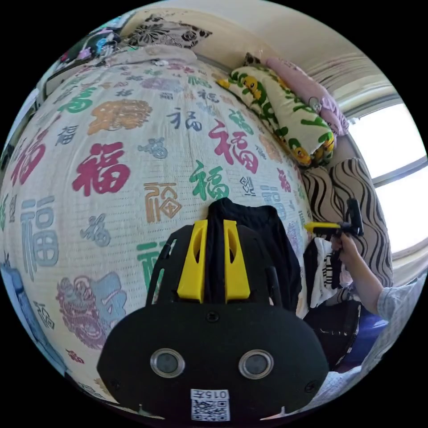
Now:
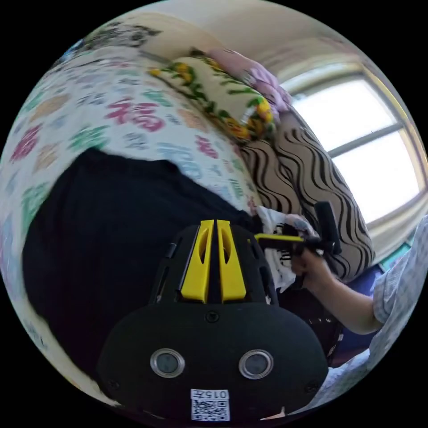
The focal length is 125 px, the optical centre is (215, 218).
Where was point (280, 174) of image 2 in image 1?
[334, 204]
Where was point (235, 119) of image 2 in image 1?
[305, 149]
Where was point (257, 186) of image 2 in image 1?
[313, 212]
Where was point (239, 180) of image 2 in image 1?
[302, 210]
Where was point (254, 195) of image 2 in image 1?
[311, 222]
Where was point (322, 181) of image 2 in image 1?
[366, 217]
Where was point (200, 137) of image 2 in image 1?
[279, 169]
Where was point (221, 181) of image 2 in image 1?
[294, 216]
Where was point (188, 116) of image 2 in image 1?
[267, 144]
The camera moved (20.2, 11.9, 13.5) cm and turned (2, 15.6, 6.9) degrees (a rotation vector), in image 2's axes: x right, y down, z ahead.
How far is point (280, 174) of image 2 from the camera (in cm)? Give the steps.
In image 1: (334, 204)
Lens distortion: too large to triangulate
Depth: about 70.8 cm
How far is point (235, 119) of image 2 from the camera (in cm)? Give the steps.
In image 1: (305, 149)
Lens distortion: too large to triangulate
Depth: about 58.3 cm
